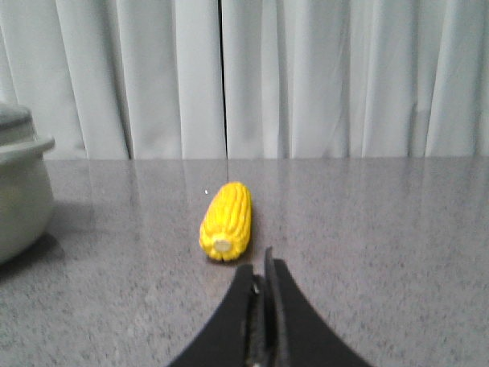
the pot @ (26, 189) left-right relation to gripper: left
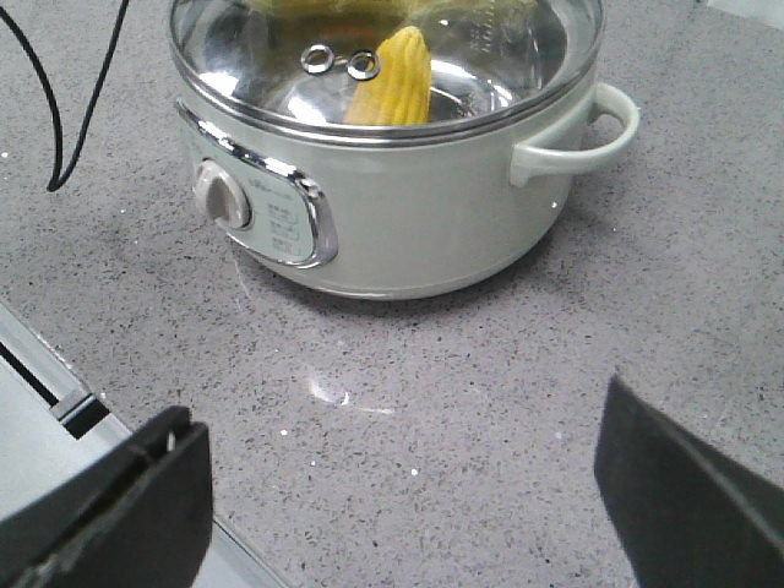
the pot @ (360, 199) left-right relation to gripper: left
